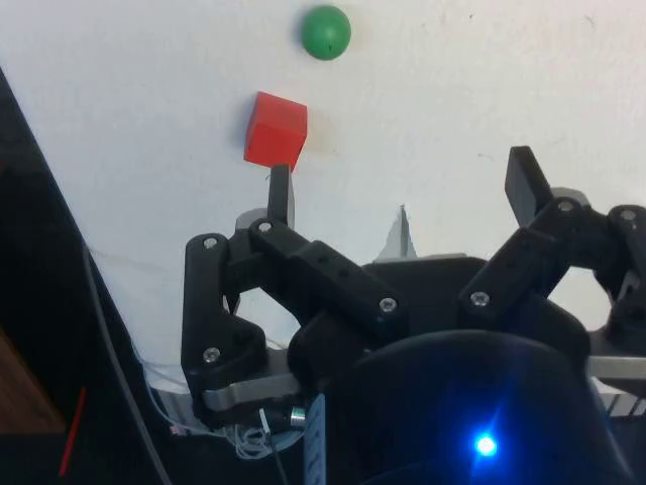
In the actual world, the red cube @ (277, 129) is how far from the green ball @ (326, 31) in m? Approximately 0.099 metres
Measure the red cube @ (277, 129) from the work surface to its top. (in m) Approximately 0.051 metres
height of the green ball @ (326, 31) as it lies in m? Approximately 0.040 metres
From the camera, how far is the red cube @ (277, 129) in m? Approximately 0.565 metres
